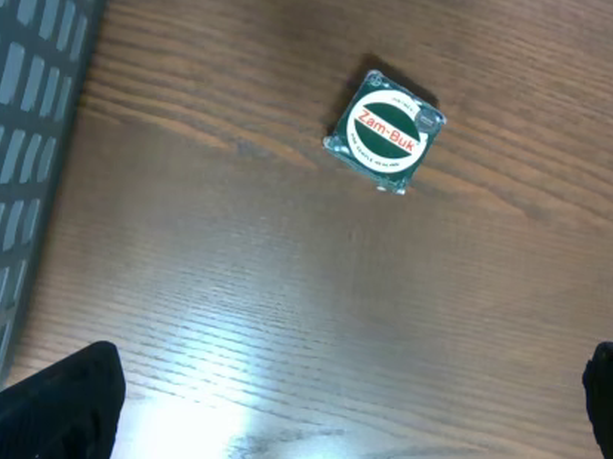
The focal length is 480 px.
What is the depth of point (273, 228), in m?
0.34
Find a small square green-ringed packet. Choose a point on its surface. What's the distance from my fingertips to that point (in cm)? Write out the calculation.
Where the fingertips would meet: pixel (346, 372), depth ≈ 9.5 cm
Small square green-ringed packet: pixel (391, 125), depth ≈ 32.5 cm
Forward = object depth - fingertip depth = 32.5 - 9.5 = 23.0 cm
Right of the fingertips ≈ 2.8 cm
Down from the fingertips ≈ -8.6 cm
Straight-line distance = sqrt(forward^2 + right^2 + down^2) = sqrt(23.0^2 + 2.8^2 + (-8.6)^2) = 24.7 cm
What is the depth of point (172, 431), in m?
0.33
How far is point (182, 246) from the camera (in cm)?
33.3
